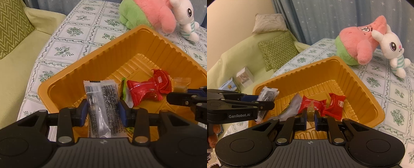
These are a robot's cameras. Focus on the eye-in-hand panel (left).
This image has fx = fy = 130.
What is the distance between the camera and the spot at (204, 62) in cm?

33.1 centimetres

Along the viewing direction, how far away is the spot at (200, 68) in cm?

22.4 centimetres

how far is it the spot at (130, 10) to the green-edged wrapper at pixel (123, 90)
Use cm.

23.5 centimetres

I'd like the distance from the camera to the green-edged wrapper at pixel (123, 90). Use cm.

23.5 centimetres

How far away does the spot at (36, 43) sit from the point where this was shot in cm?

78.7 centimetres

Guess how far the orange tray at pixel (89, 58) is from the lens. Use cm.

21.0 centimetres

